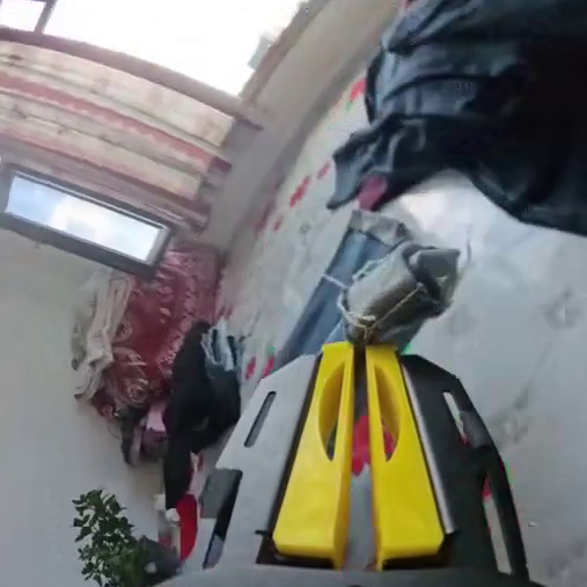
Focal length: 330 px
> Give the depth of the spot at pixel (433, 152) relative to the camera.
Along the camera's viewing axis, the spot at pixel (433, 152) is 439 mm out.
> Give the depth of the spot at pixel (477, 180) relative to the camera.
Along the camera's viewing axis, the spot at pixel (477, 180) is 364 mm out.
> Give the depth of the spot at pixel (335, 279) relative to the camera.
Along the camera's viewing axis, the spot at pixel (335, 279) is 619 mm out.
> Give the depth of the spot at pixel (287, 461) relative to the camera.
Along the camera's viewing axis, the spot at pixel (287, 461) is 72 mm out.
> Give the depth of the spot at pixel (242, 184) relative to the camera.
Along the camera's viewing axis, the spot at pixel (242, 184) is 1708 mm out.
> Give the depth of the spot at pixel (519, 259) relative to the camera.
Along the camera's viewing axis, the spot at pixel (519, 259) is 281 mm out.
